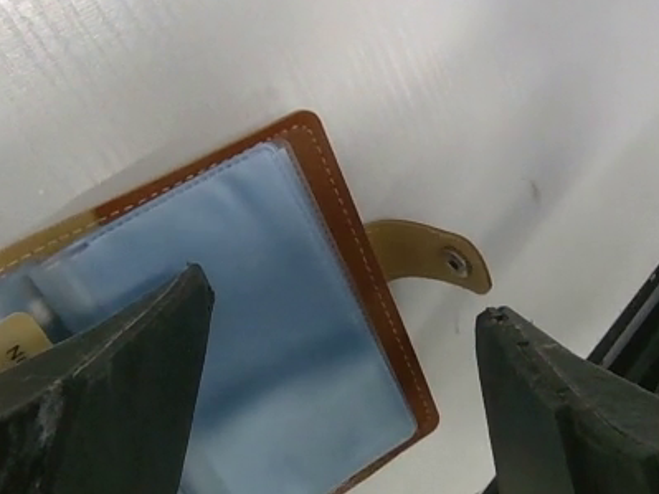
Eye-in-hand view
**Question:** In the camera view, which side of the tan-gold credit card at pixel [17, 339], left or right, faces away from the gripper?
**Answer:** left

**Question:** Compared with panning right, does panning the camera left carry less or more chance of the tan-gold credit card at pixel [17, 339] blocking the middle of the view?
**Answer:** more

